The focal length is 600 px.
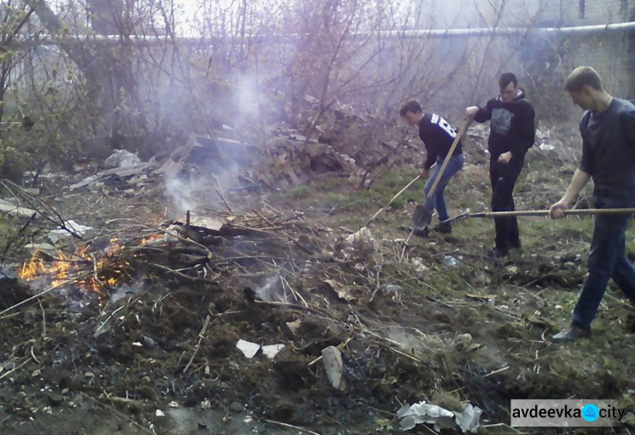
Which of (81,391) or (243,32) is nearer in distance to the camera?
(81,391)

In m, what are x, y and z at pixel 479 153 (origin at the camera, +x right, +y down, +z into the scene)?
(3.03, -1.19, 11.23)

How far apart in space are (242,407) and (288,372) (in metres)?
0.39

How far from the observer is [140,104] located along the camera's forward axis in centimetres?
979

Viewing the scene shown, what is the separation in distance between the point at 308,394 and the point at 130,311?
1541mm

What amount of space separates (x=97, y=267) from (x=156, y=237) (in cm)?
60

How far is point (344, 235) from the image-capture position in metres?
6.76

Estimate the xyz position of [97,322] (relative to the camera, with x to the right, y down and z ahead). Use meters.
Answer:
(-1.62, 0.78, 4.43)

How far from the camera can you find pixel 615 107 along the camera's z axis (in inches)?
168

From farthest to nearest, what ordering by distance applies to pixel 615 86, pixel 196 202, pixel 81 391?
pixel 615 86, pixel 196 202, pixel 81 391

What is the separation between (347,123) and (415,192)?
6.74 feet

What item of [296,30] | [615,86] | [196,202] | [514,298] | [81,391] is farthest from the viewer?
[615,86]

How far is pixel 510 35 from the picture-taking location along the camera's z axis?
11797 millimetres

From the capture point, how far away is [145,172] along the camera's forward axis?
8.94 metres

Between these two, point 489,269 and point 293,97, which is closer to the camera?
point 489,269

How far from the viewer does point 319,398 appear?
389 centimetres

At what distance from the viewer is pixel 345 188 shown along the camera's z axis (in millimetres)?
9344

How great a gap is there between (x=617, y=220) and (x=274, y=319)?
2606 millimetres

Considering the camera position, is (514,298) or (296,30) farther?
(296,30)

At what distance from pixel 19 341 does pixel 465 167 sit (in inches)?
314

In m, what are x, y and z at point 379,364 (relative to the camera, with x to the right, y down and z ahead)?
(0.43, 1.01, 4.15)

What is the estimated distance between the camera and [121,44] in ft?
30.5

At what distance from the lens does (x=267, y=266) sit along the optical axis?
205 inches
